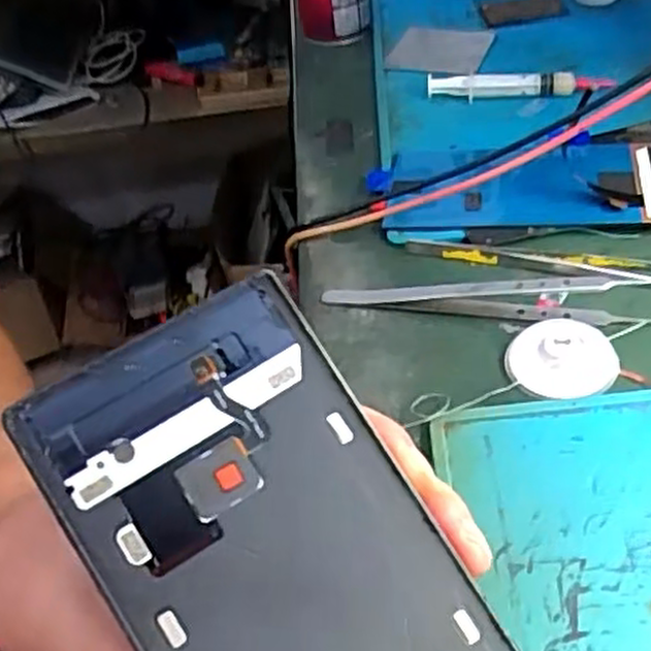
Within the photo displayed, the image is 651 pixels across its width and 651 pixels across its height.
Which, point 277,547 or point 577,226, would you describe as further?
point 577,226

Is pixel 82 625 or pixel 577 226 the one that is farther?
pixel 577 226

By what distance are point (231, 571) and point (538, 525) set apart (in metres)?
0.118

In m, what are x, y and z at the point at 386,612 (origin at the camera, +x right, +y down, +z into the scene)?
(0.016, 0.072, 0.195)

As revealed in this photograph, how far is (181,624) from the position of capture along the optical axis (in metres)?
0.190

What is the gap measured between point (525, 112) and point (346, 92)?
0.417 feet

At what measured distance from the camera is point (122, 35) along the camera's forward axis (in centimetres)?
110.4

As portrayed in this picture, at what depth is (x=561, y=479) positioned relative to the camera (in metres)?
0.275

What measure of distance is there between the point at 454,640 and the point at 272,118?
3.003 feet

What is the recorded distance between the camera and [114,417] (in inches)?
8.01

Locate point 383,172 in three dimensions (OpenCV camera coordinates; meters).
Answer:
(0.033, -0.084, 0.433)

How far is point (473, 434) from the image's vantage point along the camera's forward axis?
0.982 feet

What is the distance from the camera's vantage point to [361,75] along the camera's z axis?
555mm

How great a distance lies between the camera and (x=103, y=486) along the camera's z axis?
197mm

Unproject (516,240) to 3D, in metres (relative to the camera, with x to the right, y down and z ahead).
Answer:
(0.095, -0.042, 0.380)

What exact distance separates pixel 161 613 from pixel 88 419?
0.166ft

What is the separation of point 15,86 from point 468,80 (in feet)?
2.575

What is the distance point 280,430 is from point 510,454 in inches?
4.70

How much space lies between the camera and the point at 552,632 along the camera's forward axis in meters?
0.234

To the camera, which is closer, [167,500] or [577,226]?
[167,500]

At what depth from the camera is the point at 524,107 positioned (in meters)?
0.480
